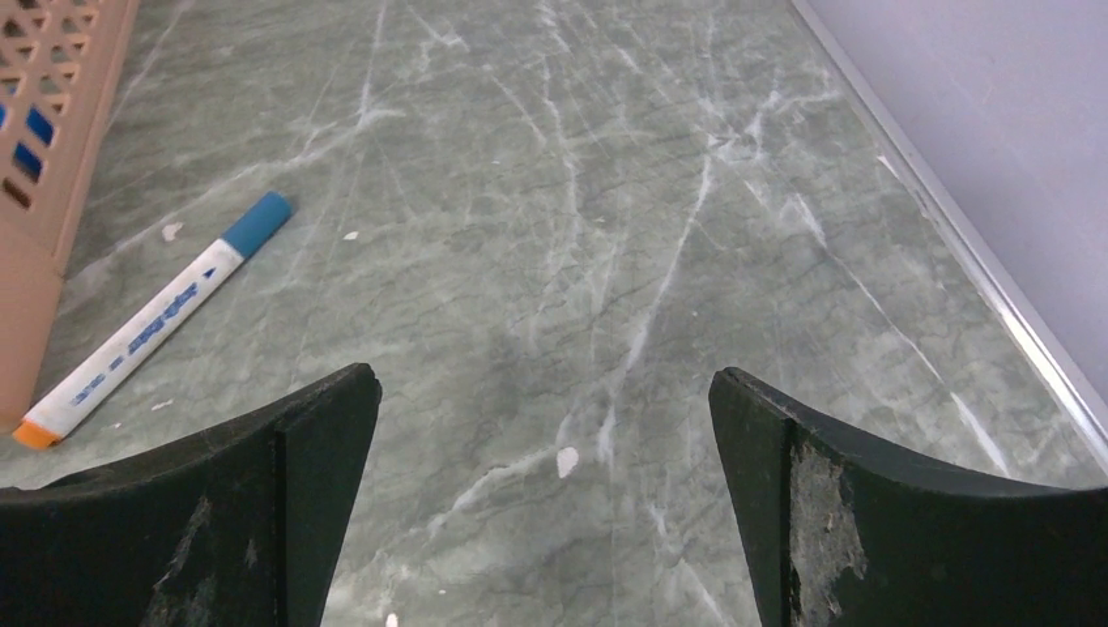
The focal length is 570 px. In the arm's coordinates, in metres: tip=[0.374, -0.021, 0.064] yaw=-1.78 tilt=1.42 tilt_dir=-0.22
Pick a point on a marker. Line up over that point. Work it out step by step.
Marker: pixel (71, 401)
Where the gripper would land: (539, 453)
Offset right in the image ≈ -0.161 m
Offset up in the image ≈ 0.011 m
Image right, in the arm's axes = (cos(yaw), sin(yaw)) = (cos(-1.78), sin(-1.78)) = (-0.208, -0.978)
Image up, in the arm's axes = (-sin(yaw), cos(yaw)) = (0.978, -0.208)
Move = offset right · image right + offset up · image up = -0.161 · (-0.208, -0.978) + 0.011 · (0.978, -0.208) = (0.044, 0.155) m
Target = tip + move = (0.374, -0.021) + (0.044, 0.155) = (0.418, 0.134) m
Length of the move = √(0.044² + 0.155²) = 0.161 m
Lined up before moving (within 0.02 m)? 0.161 ≥ 0.02, so no
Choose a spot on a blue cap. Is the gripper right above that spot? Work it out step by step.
Blue cap: pixel (255, 227)
Where the gripper would land: (539, 453)
Offset right in the image ≈ -0.121 m
Offset up in the image ≈ 0.090 m
Image right, in the arm's axes = (cos(yaw), sin(yaw)) = (cos(-1.78), sin(-1.78)) = (-0.208, -0.978)
Image up, in the arm's axes = (-sin(yaw), cos(yaw)) = (0.978, -0.208)
Move = offset right · image right + offset up · image up = -0.121 · (-0.208, -0.978) + 0.090 · (0.978, -0.208) = (0.113, 0.100) m
Target = tip + move = (0.374, -0.021) + (0.113, 0.100) = (0.487, 0.079) m
Length of the move = √(0.113² + 0.100²) = 0.151 m
Lined up (within 0.02 m)? 0.151 ≥ 0.02, so no
